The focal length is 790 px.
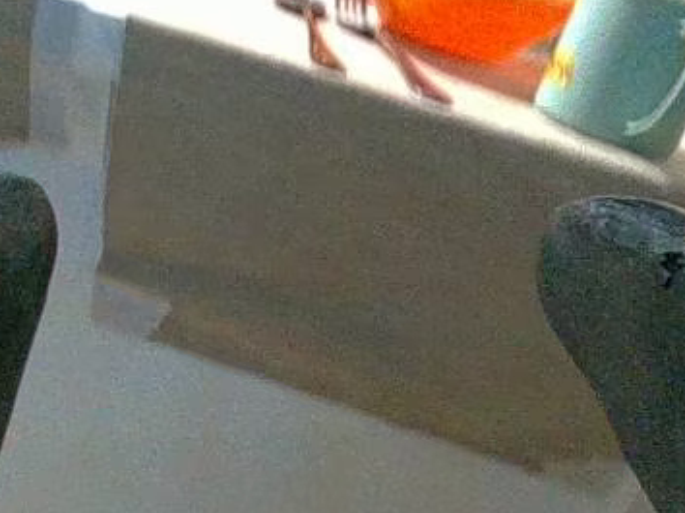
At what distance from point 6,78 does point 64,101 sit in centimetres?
3.1

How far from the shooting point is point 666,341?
83mm

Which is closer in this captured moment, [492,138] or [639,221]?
[639,221]

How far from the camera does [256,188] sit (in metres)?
0.39

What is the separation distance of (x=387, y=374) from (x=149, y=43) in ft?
0.70

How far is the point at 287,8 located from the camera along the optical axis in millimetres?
470

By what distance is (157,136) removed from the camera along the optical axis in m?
0.38

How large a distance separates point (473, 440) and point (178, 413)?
0.17m

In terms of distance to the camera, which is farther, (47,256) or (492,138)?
(492,138)

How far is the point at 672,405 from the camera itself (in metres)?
0.08

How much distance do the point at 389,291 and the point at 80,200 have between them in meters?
0.17

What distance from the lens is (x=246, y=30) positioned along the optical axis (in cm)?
38.0

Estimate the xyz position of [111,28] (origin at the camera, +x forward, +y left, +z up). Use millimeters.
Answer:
(350, 108, 107)

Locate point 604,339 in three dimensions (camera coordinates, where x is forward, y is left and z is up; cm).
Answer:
(9.5, -3.0, -0.9)

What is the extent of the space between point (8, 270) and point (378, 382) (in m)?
0.37

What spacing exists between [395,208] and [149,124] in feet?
0.41

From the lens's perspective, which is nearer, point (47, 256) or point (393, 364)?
point (47, 256)

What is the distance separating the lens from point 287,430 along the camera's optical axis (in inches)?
18.33

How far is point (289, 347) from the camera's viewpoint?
1.416ft

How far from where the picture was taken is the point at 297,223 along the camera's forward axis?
1.287ft

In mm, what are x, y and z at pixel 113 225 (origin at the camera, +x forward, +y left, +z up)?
(404, 122, 16)
